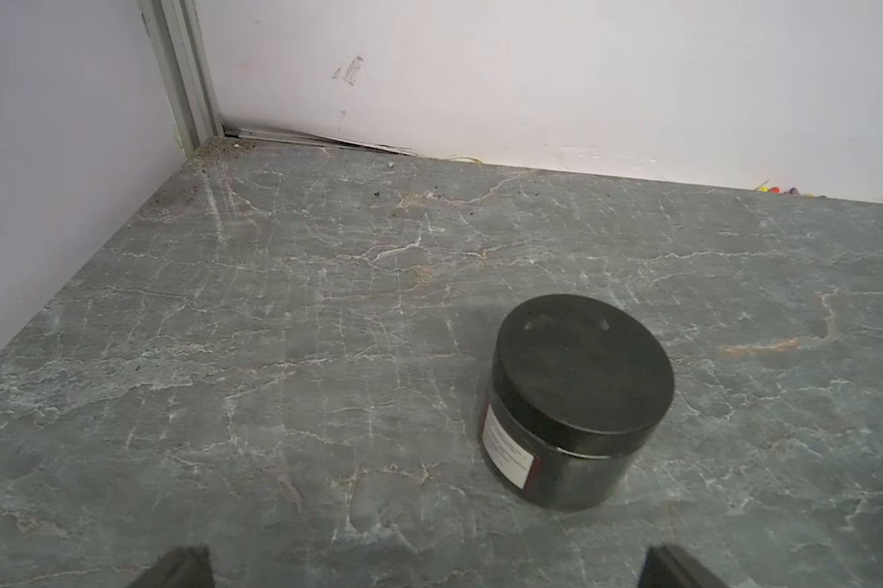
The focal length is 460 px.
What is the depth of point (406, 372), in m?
0.249
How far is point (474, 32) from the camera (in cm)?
37.7
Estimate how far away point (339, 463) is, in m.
0.213
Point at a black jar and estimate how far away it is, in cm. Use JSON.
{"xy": [579, 396], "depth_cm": 16.9}
